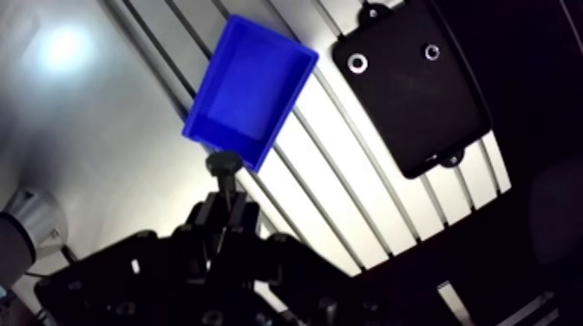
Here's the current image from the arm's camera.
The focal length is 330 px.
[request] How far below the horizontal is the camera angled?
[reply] 69°
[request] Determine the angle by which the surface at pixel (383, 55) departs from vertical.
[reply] 88°
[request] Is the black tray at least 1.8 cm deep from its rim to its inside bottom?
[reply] Nope
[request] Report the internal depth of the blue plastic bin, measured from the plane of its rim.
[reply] 6.8 cm
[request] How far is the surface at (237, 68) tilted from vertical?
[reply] 87°
